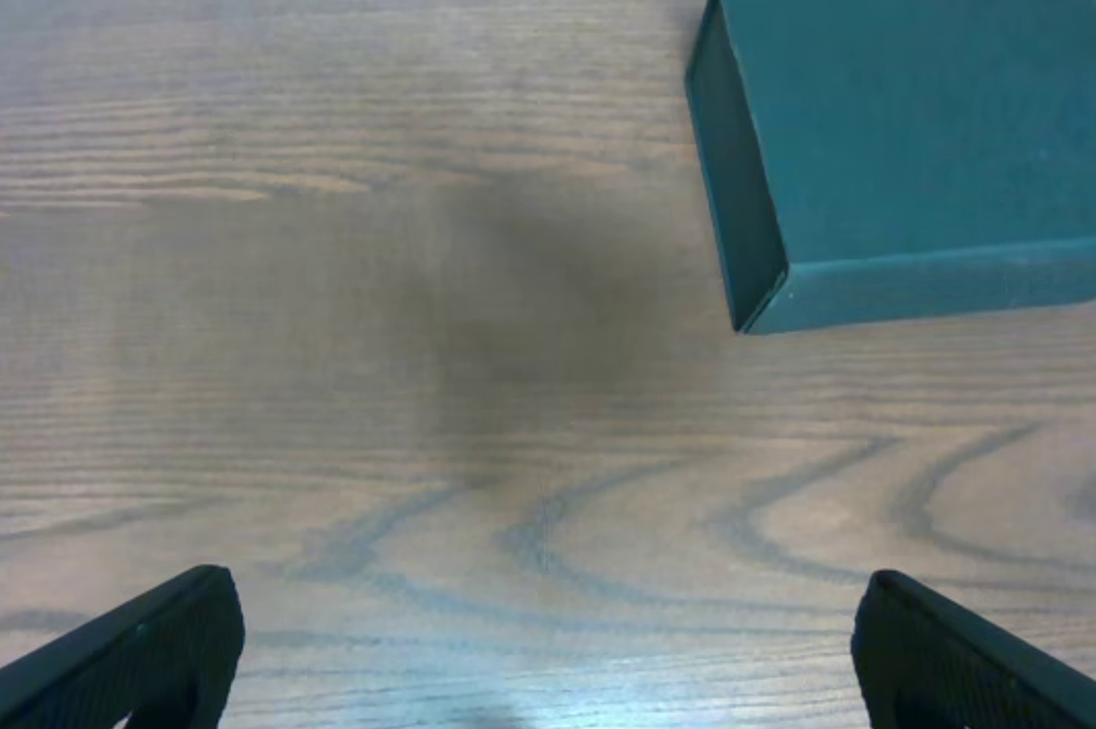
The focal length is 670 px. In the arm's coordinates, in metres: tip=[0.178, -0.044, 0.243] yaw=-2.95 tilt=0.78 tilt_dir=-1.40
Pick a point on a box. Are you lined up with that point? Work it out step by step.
Box: pixel (942, 169)
Where the gripper would land if it went straight down: (526, 597)
Error right in the picture ≈ 0.193 m
Error up in the picture ≈ 0.194 m
Picture right, in the arm's axes = (cos(yaw), sin(yaw)) = (cos(-2.95), sin(-2.95)) = (-0.982, -0.190)
Picture up, in the arm's axes = (-sin(yaw), cos(yaw)) = (0.190, -0.982)
Move = error right · picture right + error up · picture up = 0.193 · (-0.982, -0.190) + 0.194 · (0.190, -0.982) = (-0.153, -0.227) m
Target = tip + move = (0.178, -0.044) + (-0.153, -0.227) = (0.025, -0.271) m
Length of the move = √((-0.153)² + (-0.227)²) = 0.274 m
Lined up (within 0.02 m)? 0.274 ≥ 0.02, so no
